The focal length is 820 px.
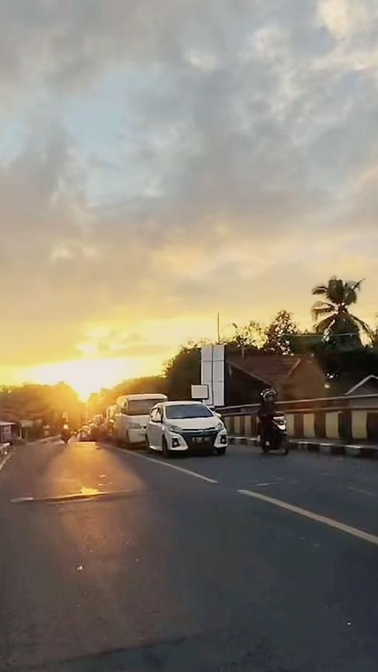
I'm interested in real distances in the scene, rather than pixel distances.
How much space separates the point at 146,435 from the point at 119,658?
21669 mm

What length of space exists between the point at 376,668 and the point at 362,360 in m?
46.5

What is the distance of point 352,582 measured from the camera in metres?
6.23

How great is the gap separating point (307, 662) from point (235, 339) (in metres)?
71.1

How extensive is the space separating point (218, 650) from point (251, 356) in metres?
55.6

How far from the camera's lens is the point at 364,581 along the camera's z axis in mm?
6231

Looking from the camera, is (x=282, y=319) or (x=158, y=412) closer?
(x=158, y=412)

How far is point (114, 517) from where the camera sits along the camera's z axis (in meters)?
10.3

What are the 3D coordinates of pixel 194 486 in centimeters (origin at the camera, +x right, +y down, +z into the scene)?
(9, 253, 1367)

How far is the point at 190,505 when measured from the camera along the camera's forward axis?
36.7 ft

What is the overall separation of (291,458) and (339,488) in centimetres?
699

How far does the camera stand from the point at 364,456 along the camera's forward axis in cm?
1843

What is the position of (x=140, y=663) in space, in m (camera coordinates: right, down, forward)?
(-0.28, 1.89, 4.63)

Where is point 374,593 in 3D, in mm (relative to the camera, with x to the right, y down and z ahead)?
(1350, 1869, 5865)

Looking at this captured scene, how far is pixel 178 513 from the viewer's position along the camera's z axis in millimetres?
10432

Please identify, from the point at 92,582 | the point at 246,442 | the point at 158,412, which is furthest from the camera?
the point at 246,442

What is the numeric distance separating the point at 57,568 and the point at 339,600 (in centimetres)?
279

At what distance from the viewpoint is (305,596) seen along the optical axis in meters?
5.87

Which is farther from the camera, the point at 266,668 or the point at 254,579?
the point at 254,579

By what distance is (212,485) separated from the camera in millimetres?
13846

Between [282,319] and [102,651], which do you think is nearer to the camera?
[102,651]

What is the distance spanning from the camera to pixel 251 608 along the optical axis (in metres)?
5.61

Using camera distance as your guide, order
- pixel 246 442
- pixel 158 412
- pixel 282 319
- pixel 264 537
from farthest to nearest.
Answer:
pixel 282 319 → pixel 246 442 → pixel 158 412 → pixel 264 537
